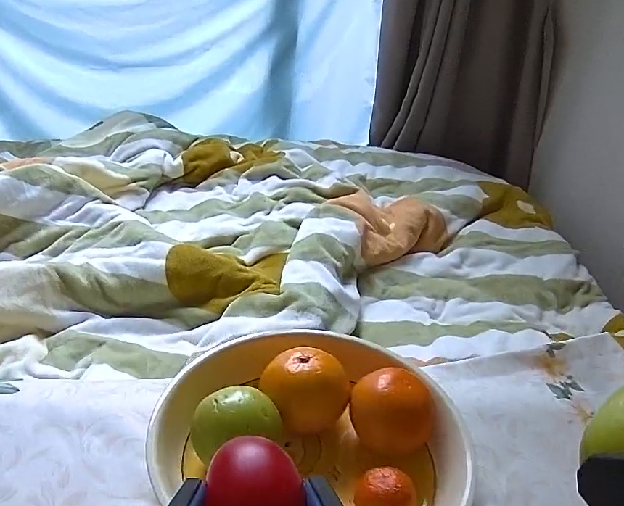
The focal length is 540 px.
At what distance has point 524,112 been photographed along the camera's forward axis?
135.3cm

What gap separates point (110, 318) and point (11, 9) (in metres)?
1.071

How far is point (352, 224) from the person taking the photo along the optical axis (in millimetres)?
886

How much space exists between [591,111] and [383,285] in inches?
28.84

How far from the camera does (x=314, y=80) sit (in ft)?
4.938

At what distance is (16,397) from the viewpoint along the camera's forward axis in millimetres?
343

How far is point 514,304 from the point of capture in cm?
83.8

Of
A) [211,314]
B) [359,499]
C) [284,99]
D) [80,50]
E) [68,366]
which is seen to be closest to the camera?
[359,499]

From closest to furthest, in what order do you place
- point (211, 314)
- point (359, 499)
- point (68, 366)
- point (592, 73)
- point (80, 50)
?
1. point (359, 499)
2. point (68, 366)
3. point (211, 314)
4. point (592, 73)
5. point (80, 50)

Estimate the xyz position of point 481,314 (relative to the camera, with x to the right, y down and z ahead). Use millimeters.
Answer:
(261, 86, 805)

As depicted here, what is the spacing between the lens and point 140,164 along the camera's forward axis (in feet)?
3.491

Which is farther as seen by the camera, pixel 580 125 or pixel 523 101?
pixel 523 101

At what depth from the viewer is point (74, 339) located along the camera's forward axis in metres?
0.662

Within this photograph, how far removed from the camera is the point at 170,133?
121.9cm

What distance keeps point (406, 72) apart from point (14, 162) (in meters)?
0.983

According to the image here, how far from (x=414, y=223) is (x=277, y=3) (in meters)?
0.794

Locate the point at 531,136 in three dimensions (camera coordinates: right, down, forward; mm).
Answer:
(594, -338, 1374)

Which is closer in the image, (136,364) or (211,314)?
(136,364)

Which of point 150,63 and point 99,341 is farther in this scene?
point 150,63

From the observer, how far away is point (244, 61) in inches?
56.62

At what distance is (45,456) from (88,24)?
4.341 ft

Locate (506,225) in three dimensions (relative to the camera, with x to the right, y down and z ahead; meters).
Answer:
(0.398, -0.068, 1.065)

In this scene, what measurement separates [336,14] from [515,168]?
2.107 ft
